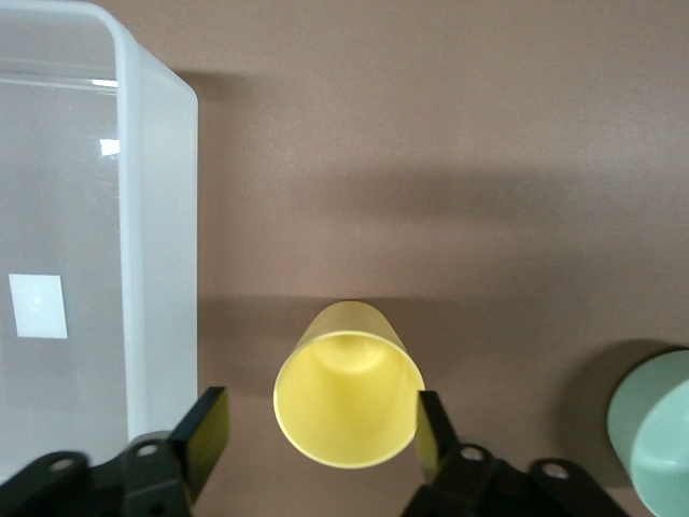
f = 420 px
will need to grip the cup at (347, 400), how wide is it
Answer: around 80 mm
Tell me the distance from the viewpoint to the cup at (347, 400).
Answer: around 273 mm
